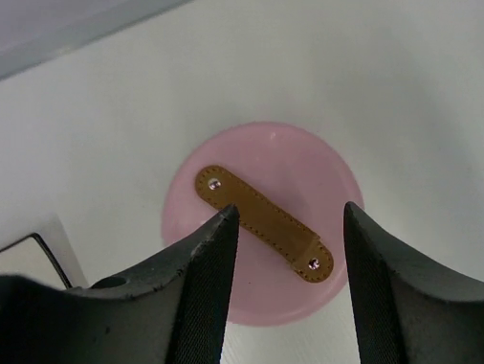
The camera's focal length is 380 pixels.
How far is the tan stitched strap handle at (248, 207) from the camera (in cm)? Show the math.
Actual span: about 8.1 cm
Edge pixels: (201, 170), (330, 272)
Apparent span = sqrt((330 - 201)^2 + (272 - 170)^2) = 164 px
Distance from the camera = focal length * actual span / apparent span = 380 * 8.1 / 164 = 18.8 cm
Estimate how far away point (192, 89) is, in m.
0.362
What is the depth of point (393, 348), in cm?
7.5
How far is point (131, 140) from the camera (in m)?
0.349
